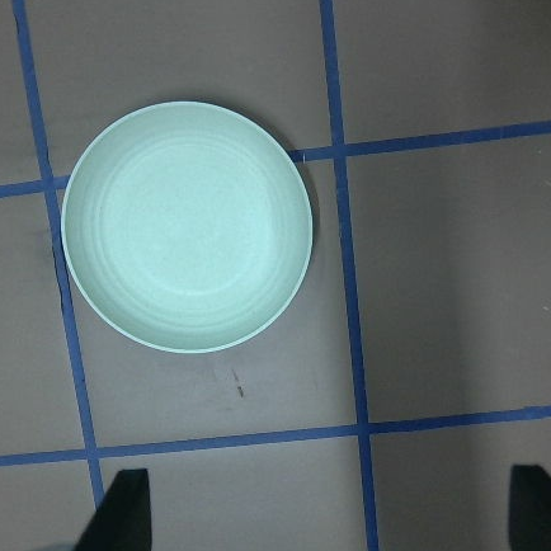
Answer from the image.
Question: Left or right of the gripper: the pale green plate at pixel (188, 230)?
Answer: Left

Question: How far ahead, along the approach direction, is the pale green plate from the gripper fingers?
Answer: Roughly 33.5 cm

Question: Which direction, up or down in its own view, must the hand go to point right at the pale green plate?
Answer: Up

